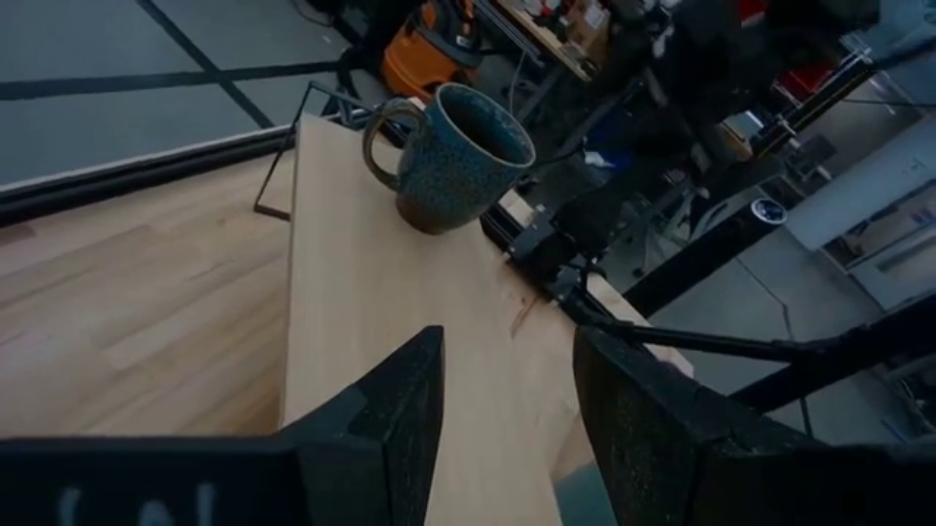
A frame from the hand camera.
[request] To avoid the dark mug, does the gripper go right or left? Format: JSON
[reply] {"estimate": "right"}
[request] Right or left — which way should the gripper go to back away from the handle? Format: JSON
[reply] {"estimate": "right"}
